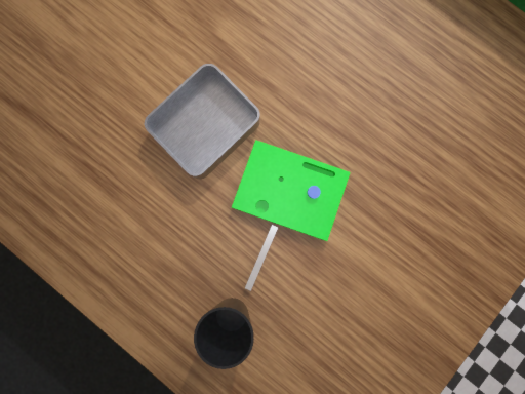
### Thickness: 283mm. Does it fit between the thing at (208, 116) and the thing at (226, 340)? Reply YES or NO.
NO

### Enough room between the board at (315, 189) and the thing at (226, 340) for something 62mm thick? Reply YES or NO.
YES

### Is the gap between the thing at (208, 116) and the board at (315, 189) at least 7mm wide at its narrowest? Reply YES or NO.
YES

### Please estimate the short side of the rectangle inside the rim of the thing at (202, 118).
109mm

